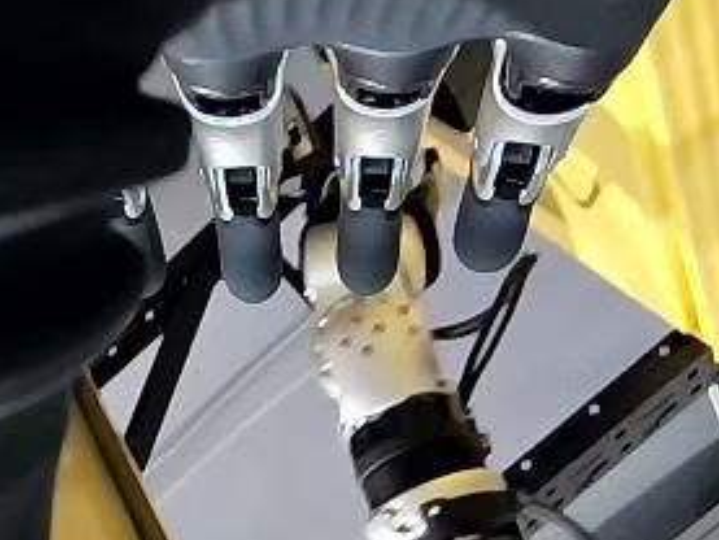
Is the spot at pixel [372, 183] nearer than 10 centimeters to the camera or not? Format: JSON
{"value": false}
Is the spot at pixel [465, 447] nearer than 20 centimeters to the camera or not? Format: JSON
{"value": false}
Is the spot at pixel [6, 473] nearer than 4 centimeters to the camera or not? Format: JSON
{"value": false}
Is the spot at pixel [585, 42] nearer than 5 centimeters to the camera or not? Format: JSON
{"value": false}
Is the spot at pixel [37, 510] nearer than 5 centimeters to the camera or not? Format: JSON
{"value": false}
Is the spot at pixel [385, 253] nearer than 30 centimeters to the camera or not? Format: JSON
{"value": true}
